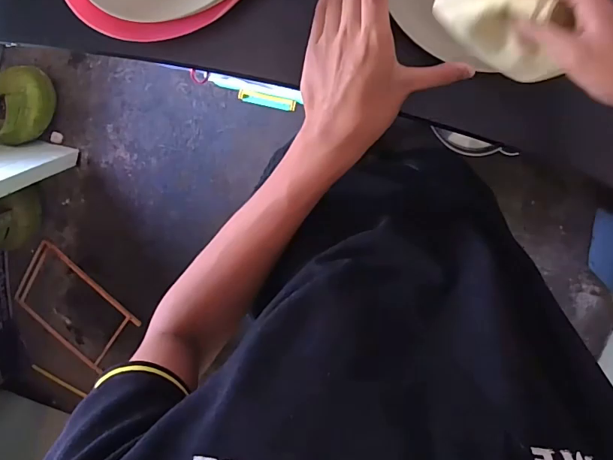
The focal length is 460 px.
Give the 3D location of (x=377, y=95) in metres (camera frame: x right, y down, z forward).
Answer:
(0.056, -0.112, 0.368)

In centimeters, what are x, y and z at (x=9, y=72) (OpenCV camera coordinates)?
(-96.0, -49.6, 118.1)

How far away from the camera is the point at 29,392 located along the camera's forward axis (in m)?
1.816

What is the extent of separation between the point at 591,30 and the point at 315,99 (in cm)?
23.2

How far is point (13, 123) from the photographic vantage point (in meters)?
1.190

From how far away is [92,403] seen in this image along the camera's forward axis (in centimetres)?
28.2

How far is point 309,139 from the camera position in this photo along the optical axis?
39.7 cm

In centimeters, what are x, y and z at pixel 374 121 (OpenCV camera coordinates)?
(5.6, -9.3, 38.4)

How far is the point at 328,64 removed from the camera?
369 millimetres

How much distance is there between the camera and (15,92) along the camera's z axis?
45.83 inches

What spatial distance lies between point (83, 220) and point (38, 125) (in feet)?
1.357

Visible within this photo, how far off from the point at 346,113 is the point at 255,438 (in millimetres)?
259

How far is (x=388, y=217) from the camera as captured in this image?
0.405 m

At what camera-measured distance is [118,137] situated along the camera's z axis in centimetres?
146.9

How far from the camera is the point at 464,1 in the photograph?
0.280 metres
